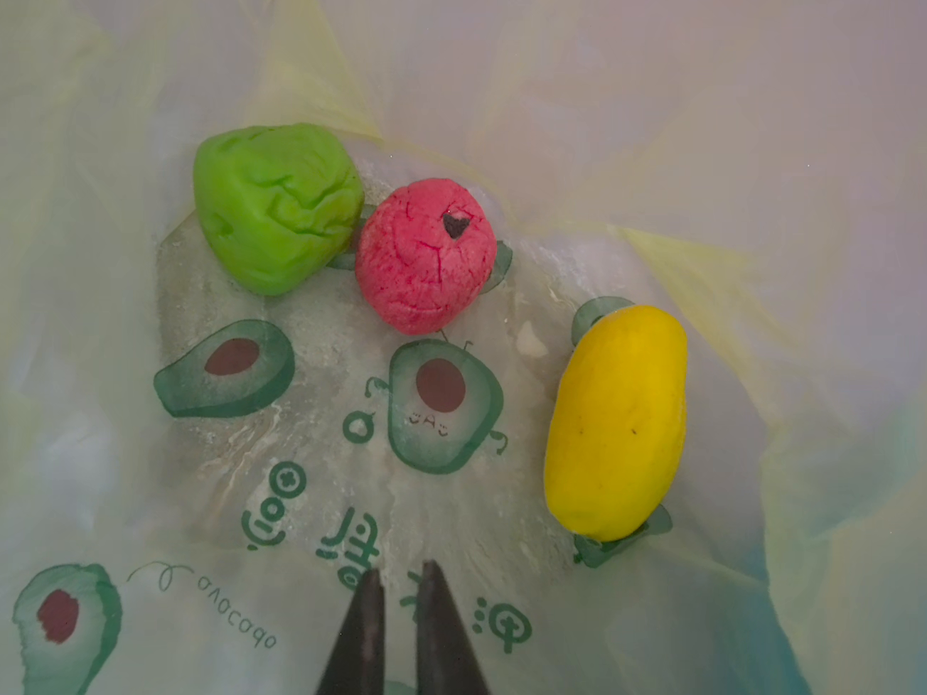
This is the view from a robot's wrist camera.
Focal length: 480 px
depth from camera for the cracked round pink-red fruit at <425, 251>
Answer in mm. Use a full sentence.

The distance between the lens and the cracked round pink-red fruit at <425, 251> is 211 millimeters.

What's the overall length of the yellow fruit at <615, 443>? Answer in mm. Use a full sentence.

In real life, the yellow fruit at <615, 443> is about 100 millimeters long.

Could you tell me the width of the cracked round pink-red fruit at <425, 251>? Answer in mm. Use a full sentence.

The cracked round pink-red fruit at <425, 251> is approximately 66 millimeters in width.

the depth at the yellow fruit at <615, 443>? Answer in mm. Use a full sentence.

Looking through the camera, the yellow fruit at <615, 443> is about 203 millimeters away.

